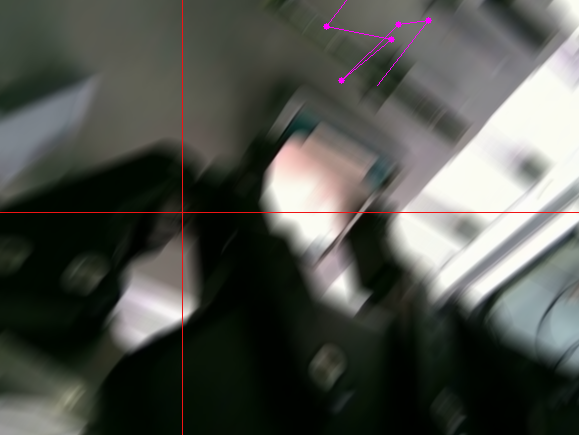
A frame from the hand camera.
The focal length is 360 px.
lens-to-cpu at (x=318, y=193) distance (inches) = 5.8
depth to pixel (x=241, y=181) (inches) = 4.4
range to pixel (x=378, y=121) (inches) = 5.8
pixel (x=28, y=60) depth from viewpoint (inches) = 5.4
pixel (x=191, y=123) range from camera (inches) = 5.9
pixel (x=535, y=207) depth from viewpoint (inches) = 6.9
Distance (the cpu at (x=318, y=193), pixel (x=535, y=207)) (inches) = 4.5
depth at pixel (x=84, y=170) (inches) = 6.4
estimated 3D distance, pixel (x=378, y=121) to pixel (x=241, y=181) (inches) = 2.7
